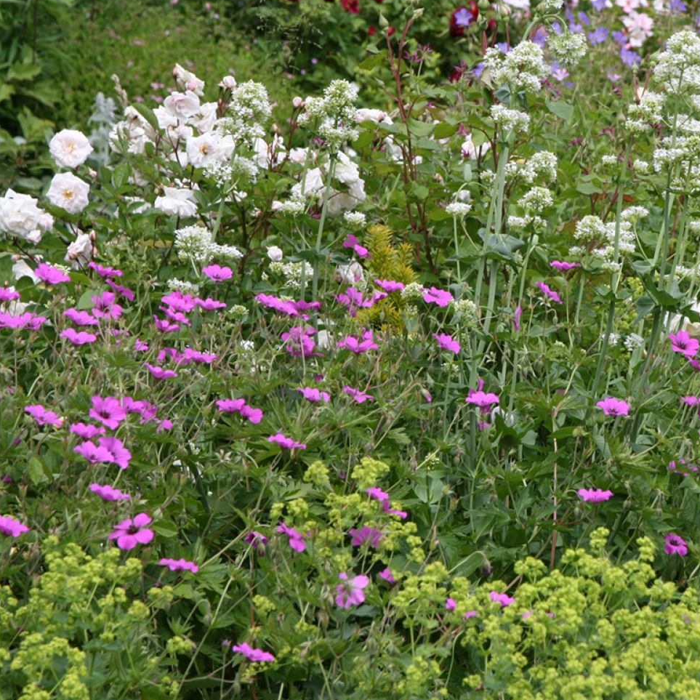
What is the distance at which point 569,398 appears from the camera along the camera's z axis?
5.08 metres

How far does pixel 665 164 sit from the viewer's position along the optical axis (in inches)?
203

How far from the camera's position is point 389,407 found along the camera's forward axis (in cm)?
476

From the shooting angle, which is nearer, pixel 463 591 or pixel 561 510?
pixel 463 591

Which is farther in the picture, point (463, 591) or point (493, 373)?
point (493, 373)

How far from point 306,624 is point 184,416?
0.96 metres

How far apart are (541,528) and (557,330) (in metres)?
1.73

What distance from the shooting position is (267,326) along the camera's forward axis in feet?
21.9

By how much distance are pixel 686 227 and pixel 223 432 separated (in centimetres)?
205

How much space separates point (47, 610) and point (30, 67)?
9.63 meters

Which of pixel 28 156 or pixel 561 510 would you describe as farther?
pixel 28 156

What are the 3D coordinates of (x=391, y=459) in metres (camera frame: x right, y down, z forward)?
(0.09, 0.25, 4.82)

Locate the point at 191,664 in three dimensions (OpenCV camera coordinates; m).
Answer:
(-0.28, 0.56, 3.77)

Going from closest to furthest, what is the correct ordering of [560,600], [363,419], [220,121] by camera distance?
[560,600] → [363,419] → [220,121]

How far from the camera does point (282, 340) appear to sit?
5.46 meters

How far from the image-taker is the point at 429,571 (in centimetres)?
359

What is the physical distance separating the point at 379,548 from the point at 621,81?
23.7 ft

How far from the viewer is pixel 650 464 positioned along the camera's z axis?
5071mm

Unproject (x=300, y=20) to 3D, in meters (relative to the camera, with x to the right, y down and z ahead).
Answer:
(-0.20, -1.31, 8.47)

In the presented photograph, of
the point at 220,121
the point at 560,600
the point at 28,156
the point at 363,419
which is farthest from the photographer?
the point at 28,156

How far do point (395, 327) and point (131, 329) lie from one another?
74 centimetres

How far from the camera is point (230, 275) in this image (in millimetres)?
5572

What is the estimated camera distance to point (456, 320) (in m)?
5.27
